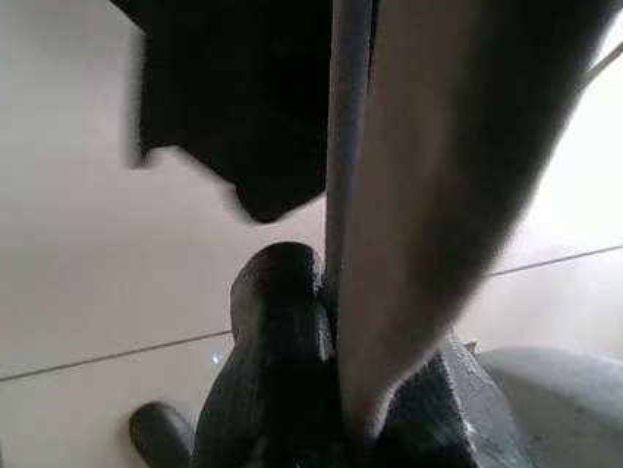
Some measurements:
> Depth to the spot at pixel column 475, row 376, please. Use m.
0.074
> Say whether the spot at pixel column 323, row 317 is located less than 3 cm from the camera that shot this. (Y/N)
N.
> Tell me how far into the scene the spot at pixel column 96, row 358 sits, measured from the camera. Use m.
0.734
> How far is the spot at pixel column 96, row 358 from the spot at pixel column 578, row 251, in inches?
29.8
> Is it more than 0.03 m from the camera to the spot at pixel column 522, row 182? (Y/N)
Y.
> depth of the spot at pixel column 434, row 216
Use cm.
6.4
